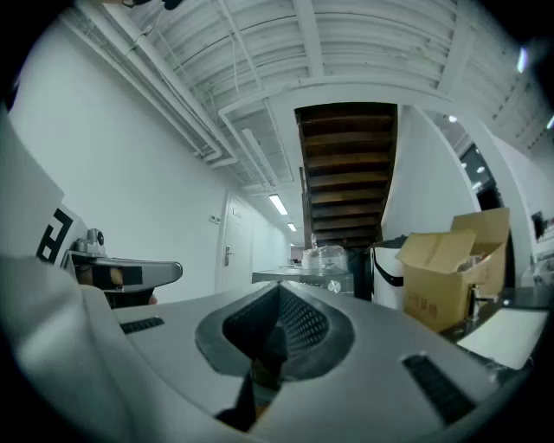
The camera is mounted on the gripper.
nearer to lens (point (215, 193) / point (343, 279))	Point (343, 279).
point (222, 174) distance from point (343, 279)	7.3 ft.
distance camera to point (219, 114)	3.5 ft.
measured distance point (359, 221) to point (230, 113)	8.0 ft.
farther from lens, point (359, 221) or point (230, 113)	Point (359, 221).
